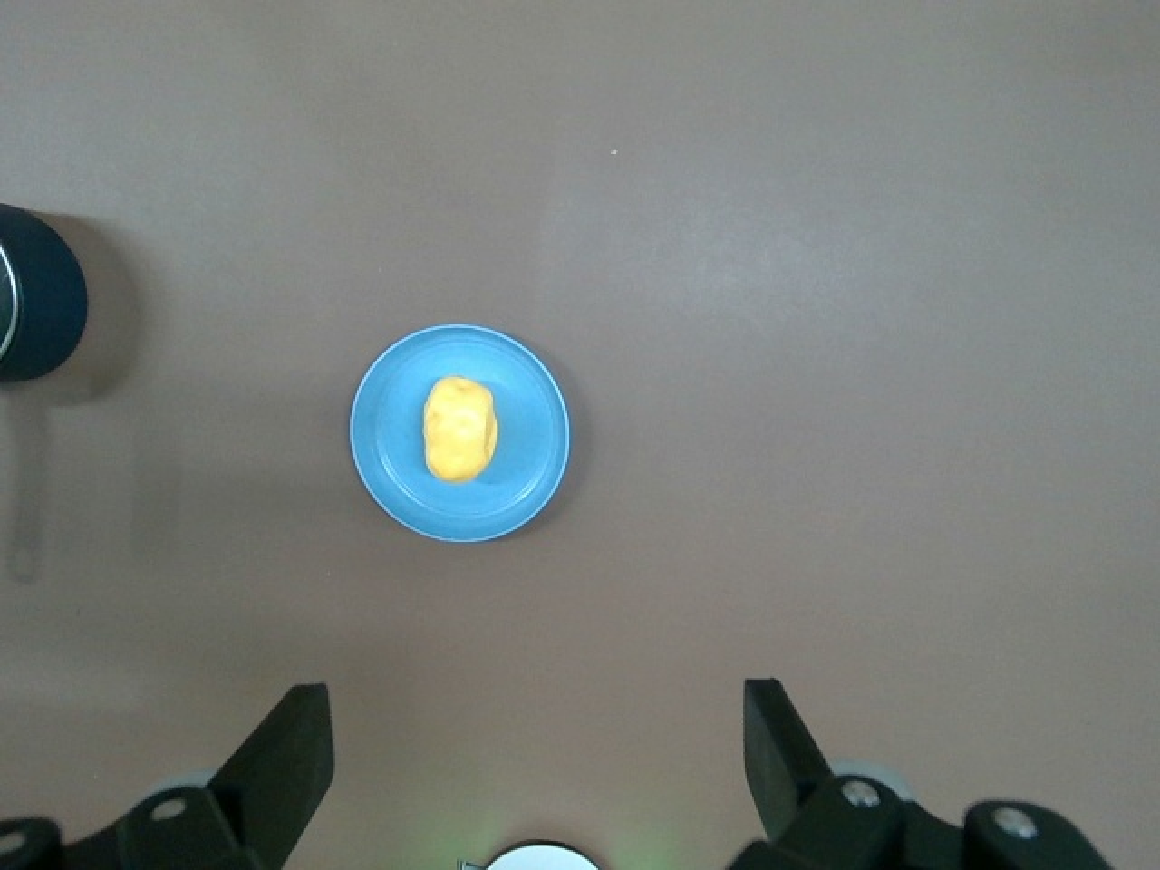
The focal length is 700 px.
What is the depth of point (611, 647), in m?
0.68
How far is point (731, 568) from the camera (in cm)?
66.4
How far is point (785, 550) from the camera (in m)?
0.66
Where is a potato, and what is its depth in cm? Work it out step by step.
Position in the image: (461, 428)
Edges: (460, 377), (460, 483)
Size in pixels = 483 − 377 = 106 px
Real size ≈ 9.1 cm
Distance from the camera = focal length × real size ÷ size in pixels = 700 × 9.1 ÷ 106 = 60.1 cm
